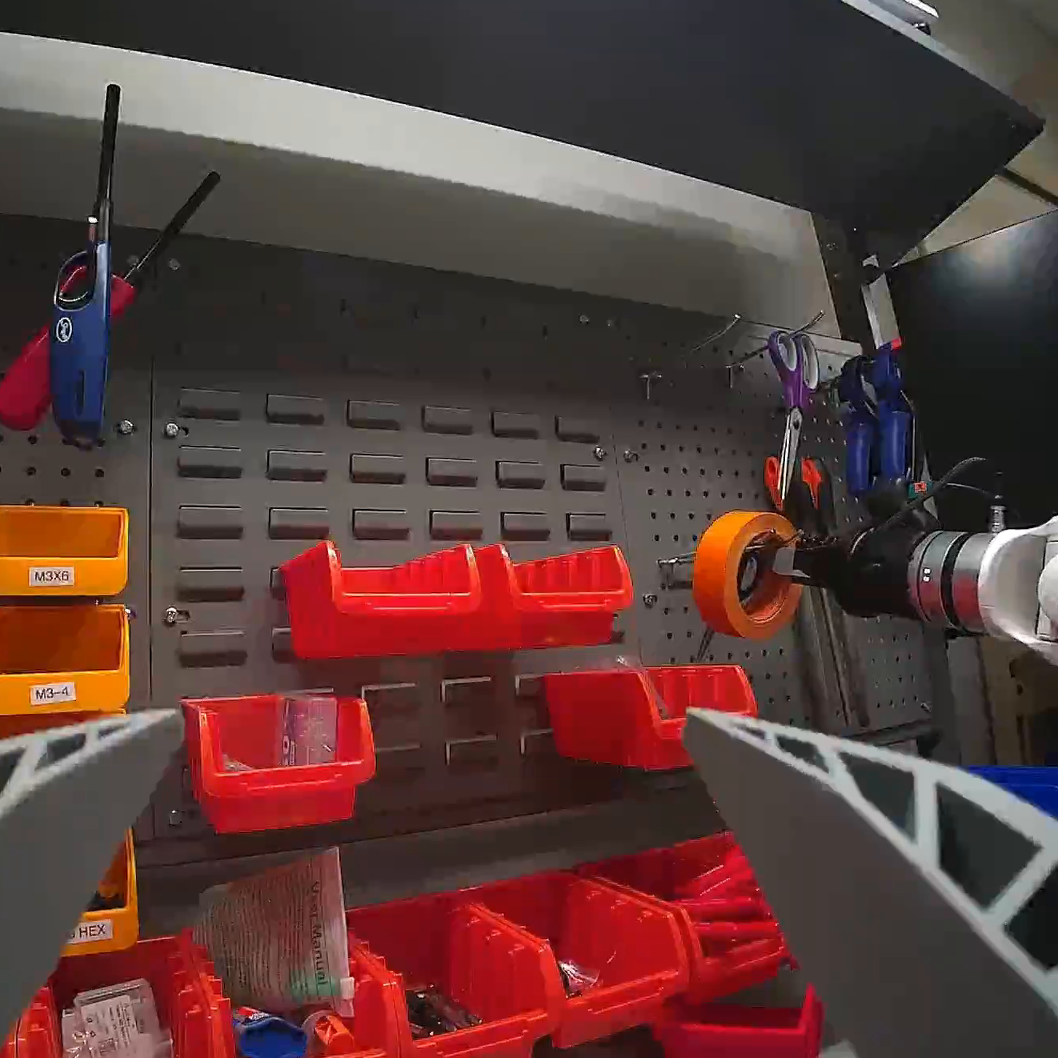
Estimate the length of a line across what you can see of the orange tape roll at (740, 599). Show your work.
Actual size ≈ 11.4 cm
Opposite edges: (746, 511), (746, 639)
Apparent size = 639 - 511 = 128 px
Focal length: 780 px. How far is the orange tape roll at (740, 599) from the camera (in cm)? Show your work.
Depth = focal length × actual size / apparent size = 780 × 11.4 / 128 = 69.5 cm
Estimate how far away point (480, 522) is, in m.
0.724
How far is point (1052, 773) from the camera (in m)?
0.735
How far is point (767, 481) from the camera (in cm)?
87.6
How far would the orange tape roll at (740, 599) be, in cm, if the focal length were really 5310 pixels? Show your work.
Depth = focal length × actual size / apparent size = 5310 × 11.4 / 128 = 472.9 cm
